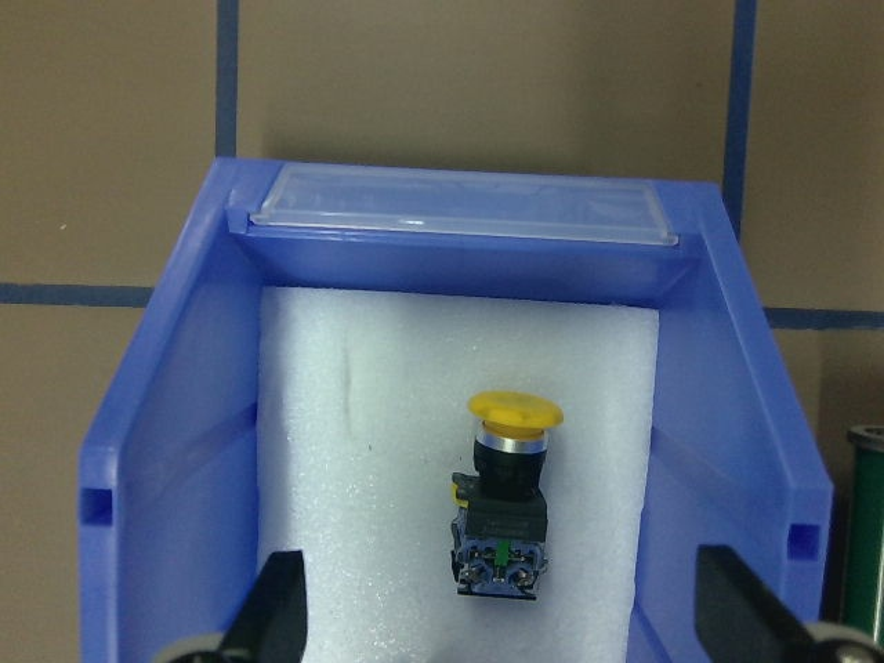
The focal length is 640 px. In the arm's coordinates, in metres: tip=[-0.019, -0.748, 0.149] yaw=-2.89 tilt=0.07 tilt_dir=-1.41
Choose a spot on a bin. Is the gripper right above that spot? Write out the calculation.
Bin: at (738, 479)
Going straight down, the gripper lands at: (477, 468)
Gap right in the picture ≈ 0.079 m
Gap up in the picture ≈ 0.009 m
Picture right, in the arm's axes = (cos(yaw), sin(yaw)) = (cos(-2.89), sin(-2.89)) = (-0.969, -0.249)
Picture up, in the arm's axes = (-sin(yaw), cos(yaw)) = (0.249, -0.969)
Move = gap right × picture right + gap up × picture up = 0.079 × (-0.969, -0.249) + 0.009 × (0.249, -0.969) = (-0.074, -0.028) m
Goal = tip + move = (-0.019, -0.748) + (-0.074, -0.028) = (-0.093, -0.776) m
Length of the move = √((-0.074)² + (-0.028)²) = 0.079 m
Lined up (within 0.02 m)? 0.079 ≥ 0.02, so no
